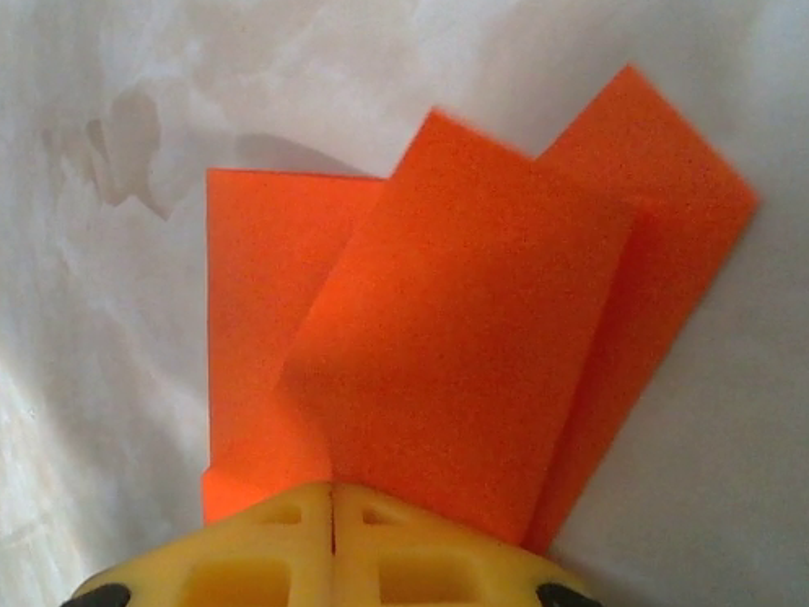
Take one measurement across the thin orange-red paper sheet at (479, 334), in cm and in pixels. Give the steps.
True size ≈ 4.5 cm
Edge pixels: (478, 525), (482, 138)
Size in pixels = sqrt((482 - 478)^2 + (525 - 138)^2) = 387 px
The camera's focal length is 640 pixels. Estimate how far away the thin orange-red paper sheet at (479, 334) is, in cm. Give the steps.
Distance = focal length * true size / size in pixels = 640 * 4.5 / 387 = 7.4 cm
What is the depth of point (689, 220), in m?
0.056
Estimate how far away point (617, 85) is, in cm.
6.1
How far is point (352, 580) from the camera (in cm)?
6.5
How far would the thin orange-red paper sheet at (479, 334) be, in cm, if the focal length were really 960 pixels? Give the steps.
Distance = focal length * true size / size in pixels = 960 * 4.5 / 387 = 11.2 cm
